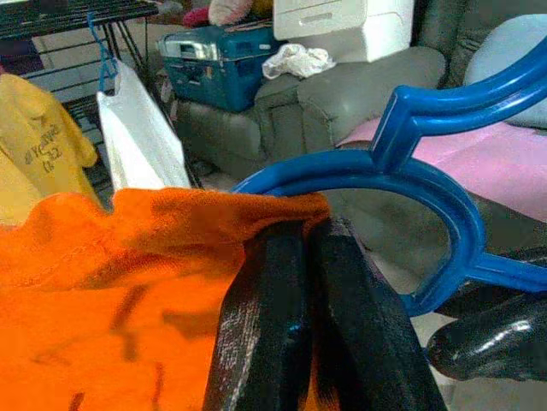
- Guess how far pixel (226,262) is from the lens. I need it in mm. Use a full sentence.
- From where the picture was taken, pixel (226,262) is about 97 mm away.
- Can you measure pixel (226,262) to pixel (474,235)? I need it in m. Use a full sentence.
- The estimated distance from pixel (474,235) to pixel (226,262) is 0.071 m.
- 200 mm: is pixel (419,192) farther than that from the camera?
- No.
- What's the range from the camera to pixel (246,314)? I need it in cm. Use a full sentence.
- From where the picture was taken, pixel (246,314) is about 6.1 cm away.
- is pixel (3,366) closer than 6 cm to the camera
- No.
